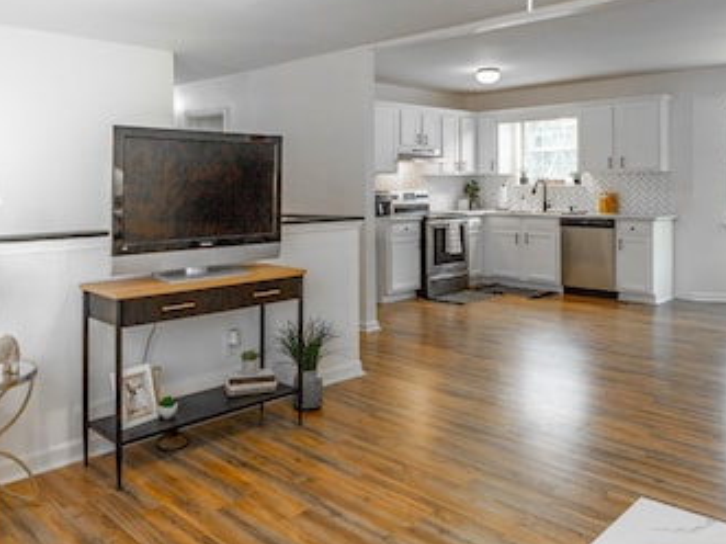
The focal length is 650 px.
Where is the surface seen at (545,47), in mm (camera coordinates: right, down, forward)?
(1686, -2093, 5924)

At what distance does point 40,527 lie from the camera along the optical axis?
8.88 ft

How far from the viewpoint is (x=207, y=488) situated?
9.96 feet

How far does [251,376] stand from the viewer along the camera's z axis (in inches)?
150

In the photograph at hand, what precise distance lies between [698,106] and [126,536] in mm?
7109

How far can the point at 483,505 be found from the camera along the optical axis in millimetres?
2837

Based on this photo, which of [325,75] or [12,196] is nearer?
[12,196]

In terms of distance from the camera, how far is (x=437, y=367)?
16.0ft

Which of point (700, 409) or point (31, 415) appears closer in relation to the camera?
point (31, 415)

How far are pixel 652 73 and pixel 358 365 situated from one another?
17.1 ft

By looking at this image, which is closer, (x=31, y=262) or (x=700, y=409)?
(x=31, y=262)

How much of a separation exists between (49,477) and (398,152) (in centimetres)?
539

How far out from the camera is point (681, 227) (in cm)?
748

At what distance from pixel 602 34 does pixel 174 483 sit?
189 inches

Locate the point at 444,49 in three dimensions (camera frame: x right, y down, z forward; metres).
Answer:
(0.76, -2.09, 5.98)

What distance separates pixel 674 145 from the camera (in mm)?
7365

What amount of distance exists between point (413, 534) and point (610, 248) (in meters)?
5.64

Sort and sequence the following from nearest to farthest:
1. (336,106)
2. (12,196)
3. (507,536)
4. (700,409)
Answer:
(507,536) → (700,409) → (12,196) → (336,106)

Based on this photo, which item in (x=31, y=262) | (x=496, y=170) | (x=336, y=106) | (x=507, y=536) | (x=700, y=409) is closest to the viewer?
(x=507, y=536)

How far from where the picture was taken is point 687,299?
748 centimetres

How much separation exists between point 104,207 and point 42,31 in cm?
144

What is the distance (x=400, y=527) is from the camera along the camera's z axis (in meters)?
2.68

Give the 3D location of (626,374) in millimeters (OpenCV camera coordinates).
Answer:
(1848, 702, 4660)
